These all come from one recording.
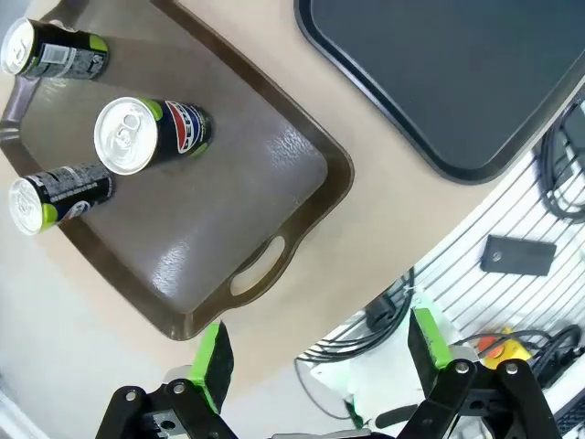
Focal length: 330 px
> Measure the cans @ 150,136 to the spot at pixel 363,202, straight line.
The vector from the cans @ 150,136 to the spot at pixel 363,202 has a length of 207 mm.
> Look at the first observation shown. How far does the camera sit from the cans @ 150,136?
From the lens, the cans @ 150,136 are about 191 mm away.
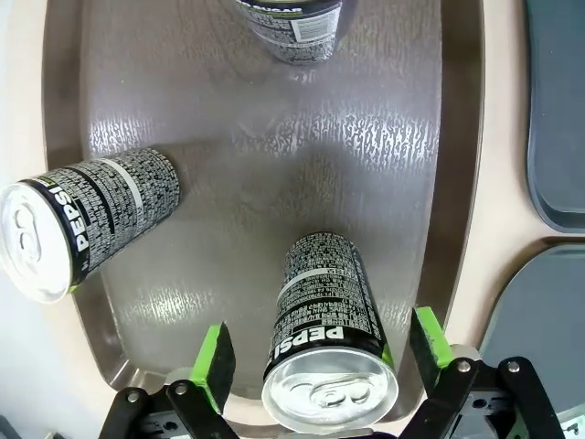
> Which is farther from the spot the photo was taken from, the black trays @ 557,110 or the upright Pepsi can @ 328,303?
Seen from the camera, of the black trays @ 557,110 and the upright Pepsi can @ 328,303 the further one is the black trays.
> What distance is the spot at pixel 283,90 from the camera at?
From the lens, the spot at pixel 283,90 is about 185 mm away.
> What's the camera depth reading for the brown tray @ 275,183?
The depth at the brown tray @ 275,183 is 207 mm.
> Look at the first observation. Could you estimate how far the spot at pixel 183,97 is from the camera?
From the lens, the spot at pixel 183,97 is about 292 mm away.
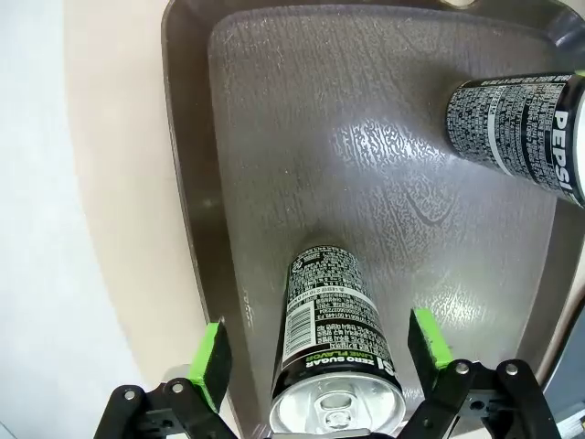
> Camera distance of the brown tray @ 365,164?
The z-distance from the camera to the brown tray @ 365,164 is 192 mm.
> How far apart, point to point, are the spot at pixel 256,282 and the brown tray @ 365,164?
distance from the spot at pixel 256,282 to the brown tray @ 365,164 is roughly 106 mm
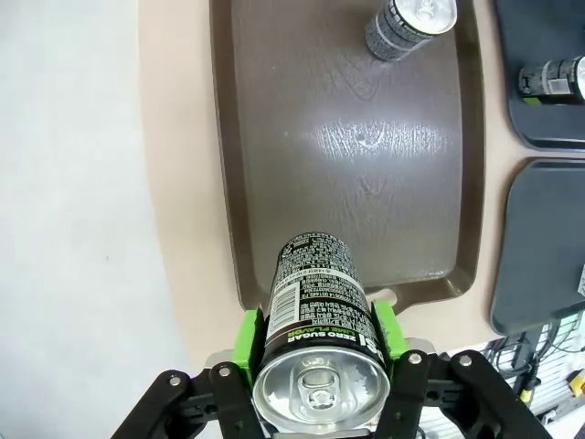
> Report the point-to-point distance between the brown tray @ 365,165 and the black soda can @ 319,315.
As the crow flies, the brown tray @ 365,165 to the black soda can @ 319,315 is 262 mm.
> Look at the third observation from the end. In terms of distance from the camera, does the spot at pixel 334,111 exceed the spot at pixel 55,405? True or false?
false
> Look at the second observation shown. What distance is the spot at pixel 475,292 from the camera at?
In camera coordinates, the spot at pixel 475,292 has a depth of 236 mm.
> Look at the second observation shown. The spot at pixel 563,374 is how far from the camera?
The estimated depth of the spot at pixel 563,374 from the camera is 273 mm.
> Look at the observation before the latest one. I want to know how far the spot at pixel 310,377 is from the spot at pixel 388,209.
Measured in 3D, the distance from the spot at pixel 310,377 to the spot at pixel 388,209 is 128 mm.
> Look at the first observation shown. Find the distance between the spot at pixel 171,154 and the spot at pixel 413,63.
Measured in 3D, the distance from the spot at pixel 171,154 to the spot at pixel 413,63 is 229 mm.
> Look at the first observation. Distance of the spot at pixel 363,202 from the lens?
The camera sees the spot at pixel 363,202 at a depth of 320 mm.
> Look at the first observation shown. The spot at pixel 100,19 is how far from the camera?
The spot at pixel 100,19 has a depth from the camera of 263 mm.
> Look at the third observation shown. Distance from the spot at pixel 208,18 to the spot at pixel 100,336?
The direct distance between the spot at pixel 100,336 and the spot at pixel 208,18 works out to 264 mm.
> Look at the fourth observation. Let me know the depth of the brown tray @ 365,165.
The brown tray @ 365,165 is at a depth of 345 mm.
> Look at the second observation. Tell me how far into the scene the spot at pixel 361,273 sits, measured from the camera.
The spot at pixel 361,273 is at a depth of 178 mm.
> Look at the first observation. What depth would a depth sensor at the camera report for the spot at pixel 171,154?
The camera is separated from the spot at pixel 171,154 by 225 mm.
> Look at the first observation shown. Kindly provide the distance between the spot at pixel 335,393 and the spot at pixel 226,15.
distance from the spot at pixel 335,393 to the spot at pixel 226,15 is roughly 564 mm
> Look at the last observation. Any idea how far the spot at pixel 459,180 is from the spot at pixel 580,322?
Going straight from the spot at pixel 459,180 to the spot at pixel 580,322 covers 713 mm.
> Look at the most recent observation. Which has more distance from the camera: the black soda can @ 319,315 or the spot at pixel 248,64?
When the spot at pixel 248,64 and the black soda can @ 319,315 are compared by camera distance, the farther is the spot at pixel 248,64.
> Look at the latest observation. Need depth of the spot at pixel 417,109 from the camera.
From the lens, the spot at pixel 417,109 is about 326 mm away.
